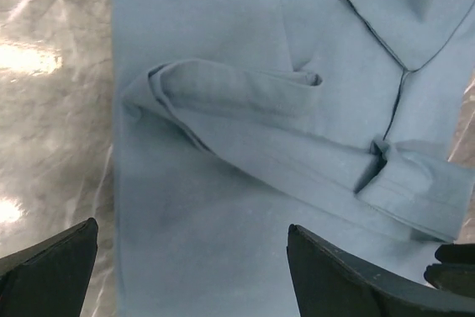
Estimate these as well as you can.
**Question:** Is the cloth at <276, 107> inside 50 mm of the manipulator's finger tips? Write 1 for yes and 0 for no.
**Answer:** 0

